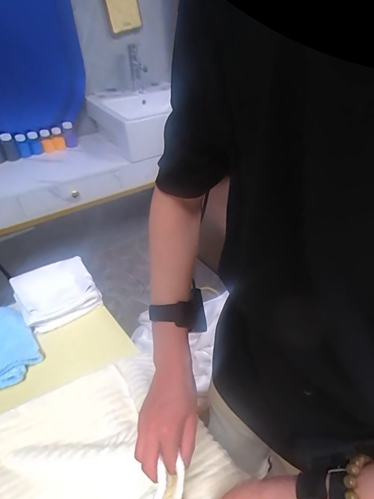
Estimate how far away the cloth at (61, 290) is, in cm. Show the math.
Edge pixels: (18, 309), (92, 278)
Physical size ≈ 20.2 cm
Size in pixels = √((92 − 18)² + (309 − 278)²) = 80 px
Focal length ≈ 320 px
Depth = focal length × physical size / size in pixels = 320 × 20.2 / 80 = 80.8 cm
